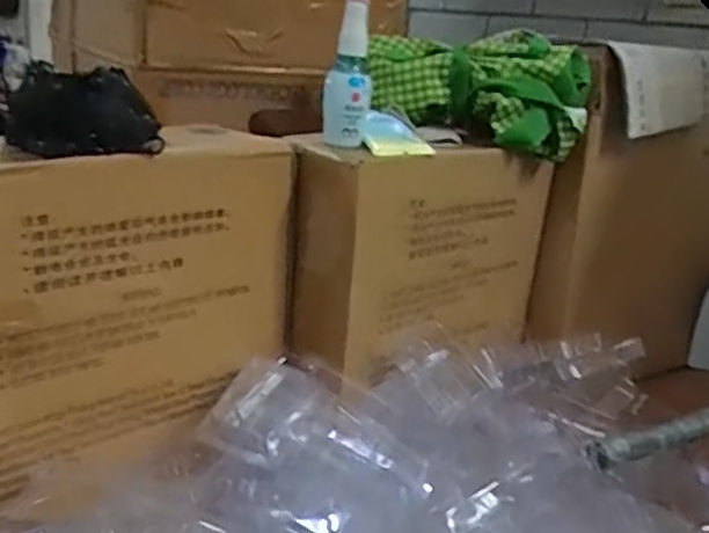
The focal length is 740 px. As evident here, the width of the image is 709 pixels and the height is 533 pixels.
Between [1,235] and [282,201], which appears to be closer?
[1,235]

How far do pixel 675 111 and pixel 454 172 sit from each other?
28.2 centimetres

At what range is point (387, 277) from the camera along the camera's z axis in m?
0.641

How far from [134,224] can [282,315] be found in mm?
165

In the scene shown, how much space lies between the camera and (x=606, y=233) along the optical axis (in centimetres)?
80.4

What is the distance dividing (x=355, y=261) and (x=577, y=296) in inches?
12.11

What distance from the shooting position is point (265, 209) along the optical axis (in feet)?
1.990

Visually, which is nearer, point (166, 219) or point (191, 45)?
point (166, 219)

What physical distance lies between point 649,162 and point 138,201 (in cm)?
54.9

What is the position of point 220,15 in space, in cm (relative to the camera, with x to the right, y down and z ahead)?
(-14.2, -26.6, 78.6)

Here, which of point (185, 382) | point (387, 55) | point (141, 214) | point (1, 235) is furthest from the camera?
point (387, 55)

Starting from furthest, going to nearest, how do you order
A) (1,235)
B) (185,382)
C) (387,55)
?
1. (387,55)
2. (185,382)
3. (1,235)

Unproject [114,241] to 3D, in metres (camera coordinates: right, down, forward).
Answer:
(-0.171, -0.018, 0.529)

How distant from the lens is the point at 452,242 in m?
0.688

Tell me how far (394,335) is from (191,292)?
18.8 cm

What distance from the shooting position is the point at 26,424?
0.520 metres

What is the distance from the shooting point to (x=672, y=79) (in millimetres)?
762

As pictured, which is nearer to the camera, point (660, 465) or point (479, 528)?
point (479, 528)

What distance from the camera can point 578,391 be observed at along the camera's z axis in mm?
682

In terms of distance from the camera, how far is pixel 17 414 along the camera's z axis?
51.4cm

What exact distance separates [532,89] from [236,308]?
1.112ft

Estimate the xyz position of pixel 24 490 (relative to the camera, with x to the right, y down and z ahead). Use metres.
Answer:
(-0.235, 0.160, 0.530)

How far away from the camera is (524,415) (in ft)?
2.214
